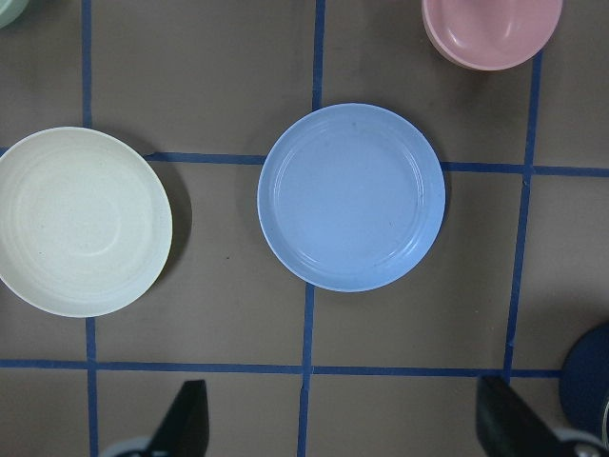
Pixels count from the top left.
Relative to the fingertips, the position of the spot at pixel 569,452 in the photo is lower.
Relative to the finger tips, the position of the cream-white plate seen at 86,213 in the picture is higher.
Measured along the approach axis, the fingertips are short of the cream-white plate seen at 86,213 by 0.329 metres.
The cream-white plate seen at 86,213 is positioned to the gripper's left.
